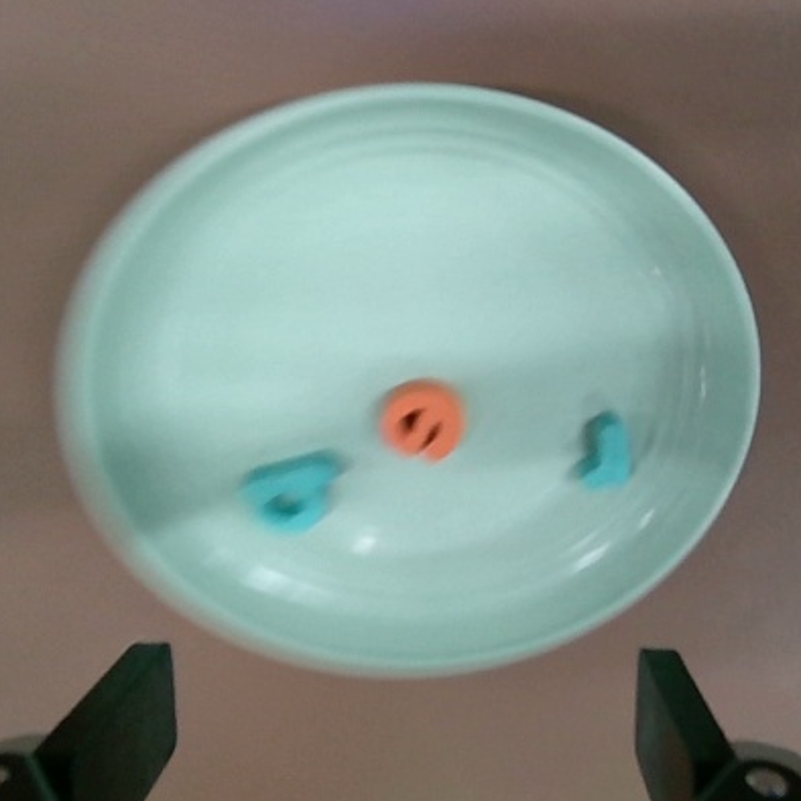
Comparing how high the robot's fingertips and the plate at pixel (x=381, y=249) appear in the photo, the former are lower.
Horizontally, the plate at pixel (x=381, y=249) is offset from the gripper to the left.
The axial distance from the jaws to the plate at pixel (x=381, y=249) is 7.2cm.
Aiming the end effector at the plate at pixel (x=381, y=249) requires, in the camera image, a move up.
